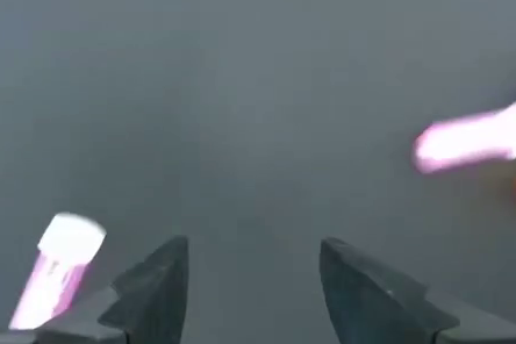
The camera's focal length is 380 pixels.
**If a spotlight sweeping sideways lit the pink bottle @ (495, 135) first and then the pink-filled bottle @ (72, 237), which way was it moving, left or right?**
left

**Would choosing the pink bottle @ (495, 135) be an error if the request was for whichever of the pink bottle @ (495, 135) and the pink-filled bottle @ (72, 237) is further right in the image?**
no

